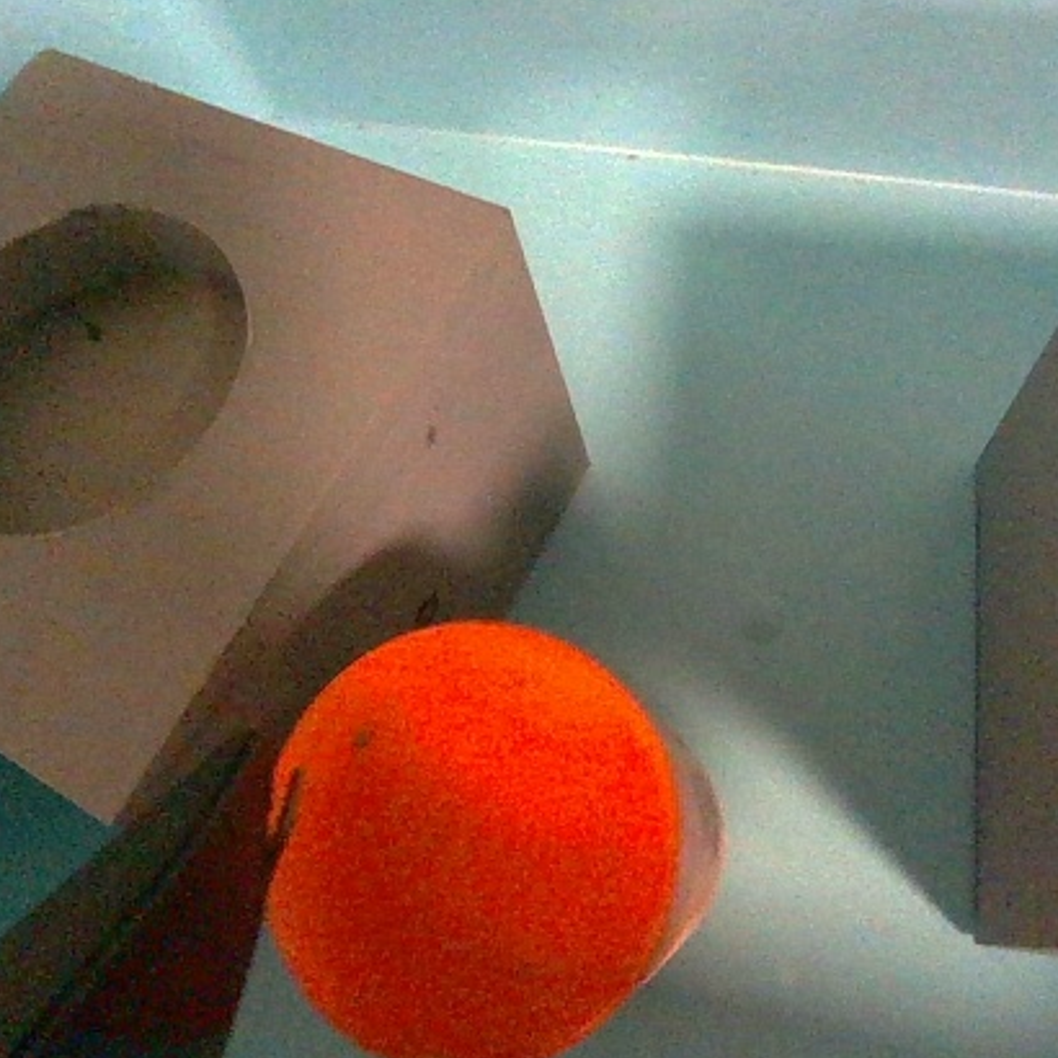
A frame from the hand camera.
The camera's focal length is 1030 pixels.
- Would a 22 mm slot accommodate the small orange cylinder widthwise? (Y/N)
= N.
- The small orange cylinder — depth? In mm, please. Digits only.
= 111
